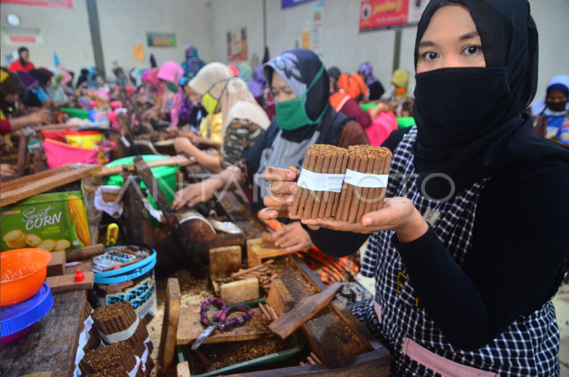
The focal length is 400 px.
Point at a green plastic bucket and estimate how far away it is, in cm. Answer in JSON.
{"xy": [157, 172], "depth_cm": 131.3}
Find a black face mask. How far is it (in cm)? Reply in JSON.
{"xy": [460, 100], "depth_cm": 67.3}
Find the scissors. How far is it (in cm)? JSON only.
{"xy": [220, 318], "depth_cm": 87.1}
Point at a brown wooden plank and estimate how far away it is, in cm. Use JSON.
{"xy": [150, 163], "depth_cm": 135.3}
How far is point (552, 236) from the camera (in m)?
0.58
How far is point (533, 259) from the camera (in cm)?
58.7
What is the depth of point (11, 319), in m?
0.60
